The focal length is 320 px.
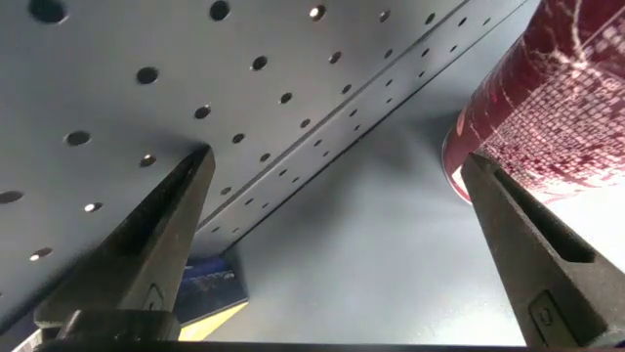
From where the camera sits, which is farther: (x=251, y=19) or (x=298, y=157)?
(x=298, y=157)

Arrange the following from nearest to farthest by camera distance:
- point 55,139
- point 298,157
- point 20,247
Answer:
point 55,139
point 20,247
point 298,157

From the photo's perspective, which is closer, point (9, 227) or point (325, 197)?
point (9, 227)

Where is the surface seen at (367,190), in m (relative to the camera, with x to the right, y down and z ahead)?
(0.036, 0.007, 0.211)

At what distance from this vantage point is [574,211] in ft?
0.584

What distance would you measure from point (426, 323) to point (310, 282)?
74mm

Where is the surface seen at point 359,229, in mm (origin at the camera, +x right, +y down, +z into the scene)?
(31, 32, 207)

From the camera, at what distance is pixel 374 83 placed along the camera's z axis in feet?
0.542

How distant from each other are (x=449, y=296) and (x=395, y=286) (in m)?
0.031

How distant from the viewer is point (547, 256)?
80 mm

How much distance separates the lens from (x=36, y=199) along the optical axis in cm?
9.1

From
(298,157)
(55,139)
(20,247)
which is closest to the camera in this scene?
(55,139)

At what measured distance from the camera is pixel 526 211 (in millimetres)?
95

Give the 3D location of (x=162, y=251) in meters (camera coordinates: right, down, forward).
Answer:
(-0.040, 0.019, 0.084)

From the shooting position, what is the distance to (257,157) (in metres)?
0.152

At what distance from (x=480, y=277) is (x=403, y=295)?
1.79 inches

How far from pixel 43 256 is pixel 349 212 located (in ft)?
0.510

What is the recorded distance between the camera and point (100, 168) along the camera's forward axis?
9.7 cm

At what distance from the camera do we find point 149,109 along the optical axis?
9.1 cm

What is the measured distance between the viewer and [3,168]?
0.254 feet

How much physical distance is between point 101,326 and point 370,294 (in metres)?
0.162

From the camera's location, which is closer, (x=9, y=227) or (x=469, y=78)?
(x=9, y=227)
